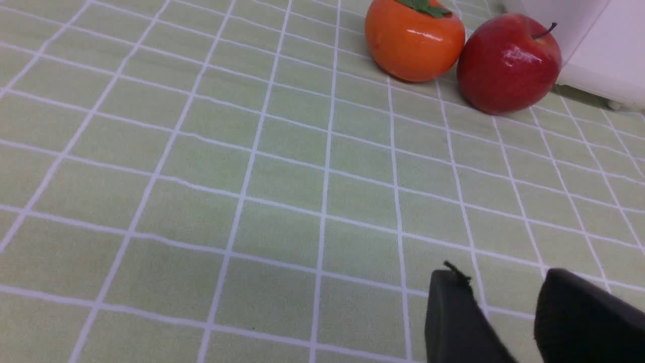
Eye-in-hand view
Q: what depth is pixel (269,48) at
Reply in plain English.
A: Looking through the camera, pixel (269,48) is about 35.9cm away.
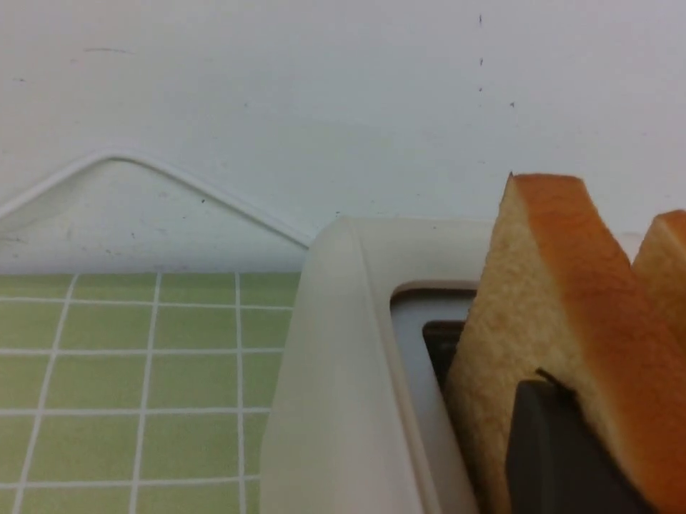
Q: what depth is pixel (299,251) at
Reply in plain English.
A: Looking through the camera, pixel (299,251) is about 43.0cm away.
